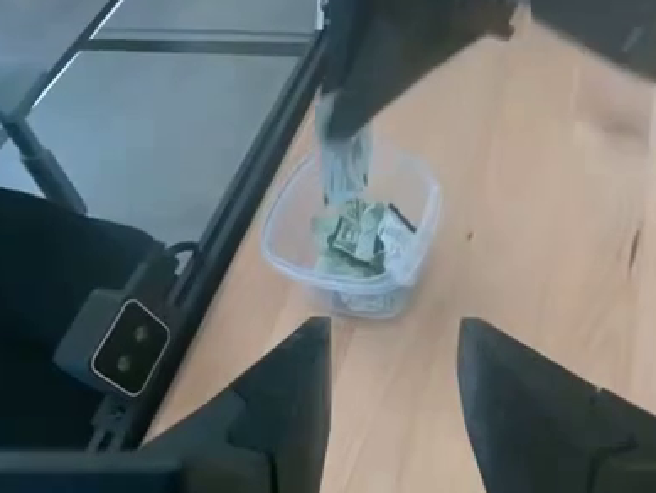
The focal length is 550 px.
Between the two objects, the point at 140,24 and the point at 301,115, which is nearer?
the point at 301,115

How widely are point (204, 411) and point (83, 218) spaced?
820mm

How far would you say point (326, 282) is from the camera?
0.27 metres

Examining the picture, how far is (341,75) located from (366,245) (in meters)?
0.09

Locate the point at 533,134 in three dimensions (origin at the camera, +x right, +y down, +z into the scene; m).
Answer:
(0.136, -0.074, 0.358)

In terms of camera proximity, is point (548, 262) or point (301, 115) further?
point (301, 115)

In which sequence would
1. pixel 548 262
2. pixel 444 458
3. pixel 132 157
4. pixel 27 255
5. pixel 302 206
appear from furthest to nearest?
pixel 132 157 → pixel 27 255 → pixel 302 206 → pixel 548 262 → pixel 444 458

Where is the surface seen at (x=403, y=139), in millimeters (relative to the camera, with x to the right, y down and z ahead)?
(53, -75, 383)

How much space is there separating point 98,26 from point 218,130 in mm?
984

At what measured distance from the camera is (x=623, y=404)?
0.07 m

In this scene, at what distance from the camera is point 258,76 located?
1783 millimetres

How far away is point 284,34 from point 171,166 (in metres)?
0.63

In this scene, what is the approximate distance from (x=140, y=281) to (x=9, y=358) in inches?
18.08

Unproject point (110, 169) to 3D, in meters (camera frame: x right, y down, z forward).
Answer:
(-0.663, -0.233, 1.683)

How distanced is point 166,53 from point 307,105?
1757mm

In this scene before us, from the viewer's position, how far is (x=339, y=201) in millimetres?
282

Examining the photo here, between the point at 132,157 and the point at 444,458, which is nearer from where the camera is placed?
the point at 444,458

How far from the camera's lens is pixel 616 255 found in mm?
295

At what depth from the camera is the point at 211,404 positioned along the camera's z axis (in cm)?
7.0

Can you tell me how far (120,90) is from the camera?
192.3 cm

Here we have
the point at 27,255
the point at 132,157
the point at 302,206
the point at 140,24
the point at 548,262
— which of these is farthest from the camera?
the point at 140,24

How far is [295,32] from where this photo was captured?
1.88 m

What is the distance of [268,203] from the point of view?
38.4 cm
